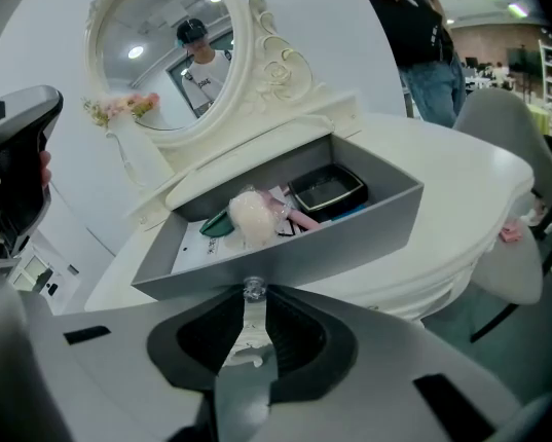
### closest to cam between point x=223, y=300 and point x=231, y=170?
Point x=223, y=300.

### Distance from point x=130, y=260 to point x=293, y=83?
65.7 cm.

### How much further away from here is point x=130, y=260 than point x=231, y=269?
21.9 cm.

